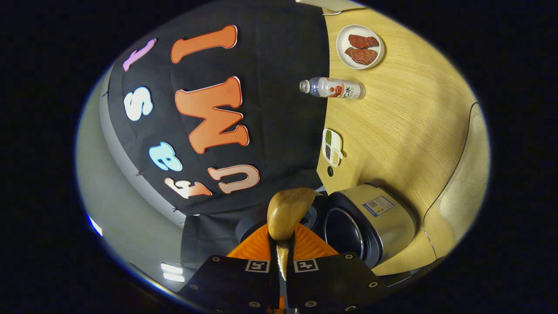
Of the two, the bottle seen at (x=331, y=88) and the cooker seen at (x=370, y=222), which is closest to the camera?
the cooker
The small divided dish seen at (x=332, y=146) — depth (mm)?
about 616 millimetres
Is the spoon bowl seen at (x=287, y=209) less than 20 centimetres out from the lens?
yes
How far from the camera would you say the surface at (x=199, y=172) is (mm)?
about 774 millimetres
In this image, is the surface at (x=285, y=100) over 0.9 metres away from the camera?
no
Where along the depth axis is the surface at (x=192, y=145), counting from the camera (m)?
about 0.626 metres
